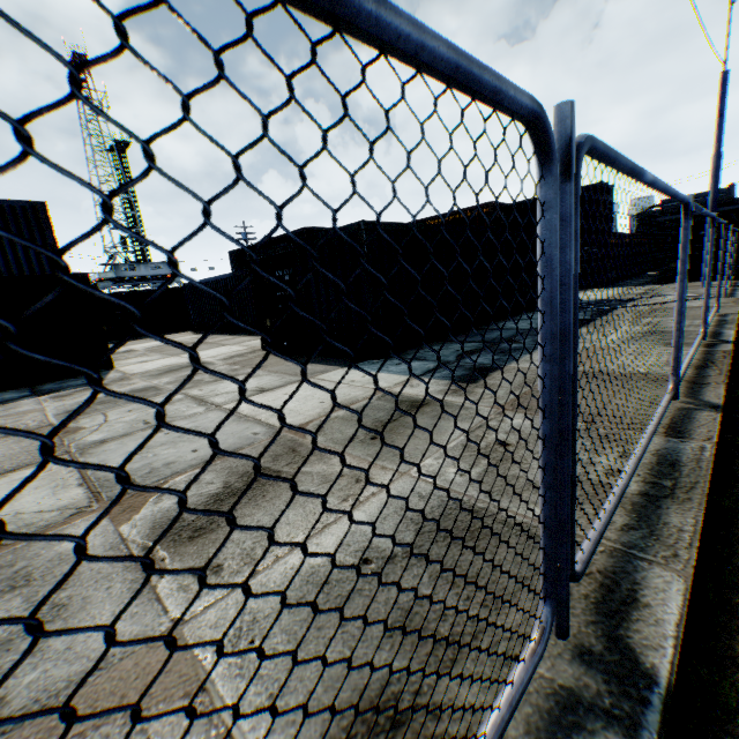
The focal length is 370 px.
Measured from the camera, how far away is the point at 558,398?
141 centimetres

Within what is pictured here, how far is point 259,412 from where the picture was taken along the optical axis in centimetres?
560

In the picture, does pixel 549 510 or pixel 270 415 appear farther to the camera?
pixel 270 415

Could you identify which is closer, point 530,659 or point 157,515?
point 530,659

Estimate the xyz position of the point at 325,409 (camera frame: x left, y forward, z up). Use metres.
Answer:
(0.65, 5.41, -0.58)

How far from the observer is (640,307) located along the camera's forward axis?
11.7 metres

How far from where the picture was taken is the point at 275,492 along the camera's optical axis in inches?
130

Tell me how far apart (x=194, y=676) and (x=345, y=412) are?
3543 mm

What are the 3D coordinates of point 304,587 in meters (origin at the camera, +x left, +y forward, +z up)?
(0.39, 2.21, -1.30)

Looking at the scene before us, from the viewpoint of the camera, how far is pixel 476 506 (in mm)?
2775

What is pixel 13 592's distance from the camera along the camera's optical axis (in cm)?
244

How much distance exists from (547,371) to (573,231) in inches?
20.1

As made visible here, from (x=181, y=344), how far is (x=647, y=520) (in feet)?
9.92

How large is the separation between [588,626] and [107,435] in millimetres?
6015

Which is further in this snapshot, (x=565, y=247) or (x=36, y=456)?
(x=36, y=456)

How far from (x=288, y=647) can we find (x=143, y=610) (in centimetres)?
98

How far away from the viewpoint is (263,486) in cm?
342

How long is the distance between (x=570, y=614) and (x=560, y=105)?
222 cm

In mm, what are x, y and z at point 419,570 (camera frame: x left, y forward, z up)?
(-303, 2227, -1214)

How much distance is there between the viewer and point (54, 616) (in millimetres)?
2205

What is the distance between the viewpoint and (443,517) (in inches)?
106

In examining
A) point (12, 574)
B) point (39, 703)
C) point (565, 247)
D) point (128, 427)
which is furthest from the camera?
point (128, 427)

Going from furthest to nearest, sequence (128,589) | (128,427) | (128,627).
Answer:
(128,427) > (128,589) > (128,627)
